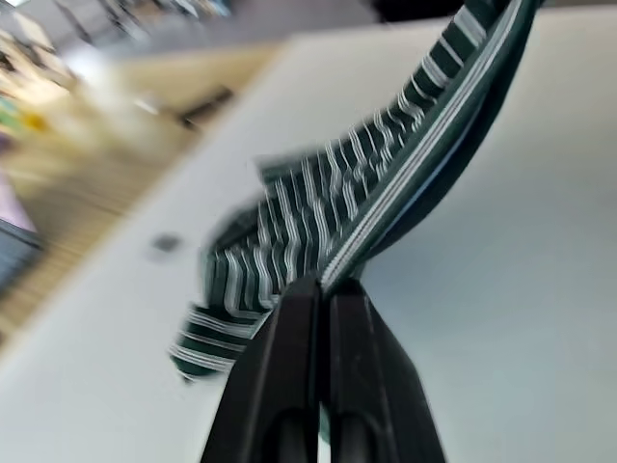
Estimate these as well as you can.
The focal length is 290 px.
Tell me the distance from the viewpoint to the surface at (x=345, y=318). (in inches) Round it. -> 3
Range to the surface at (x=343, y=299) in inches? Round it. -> 3
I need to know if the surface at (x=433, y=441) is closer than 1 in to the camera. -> no
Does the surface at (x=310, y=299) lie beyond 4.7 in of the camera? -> no
